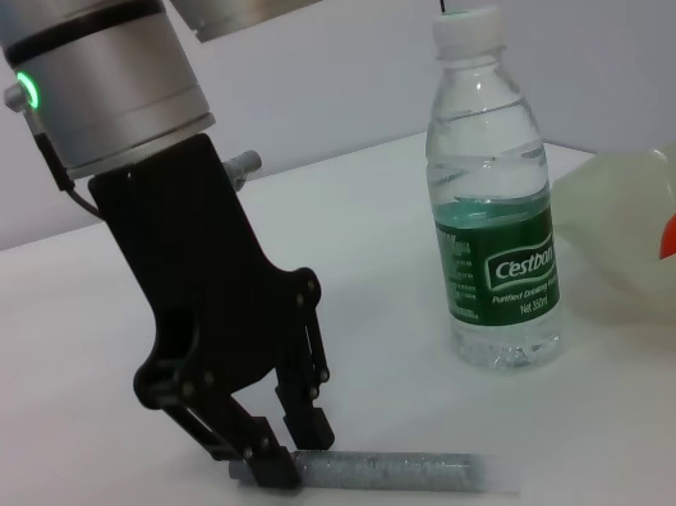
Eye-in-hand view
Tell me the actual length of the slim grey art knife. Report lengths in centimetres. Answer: 9.9 centimeters
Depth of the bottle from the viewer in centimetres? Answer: 37.1 centimeters
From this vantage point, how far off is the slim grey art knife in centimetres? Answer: 34.8 centimeters
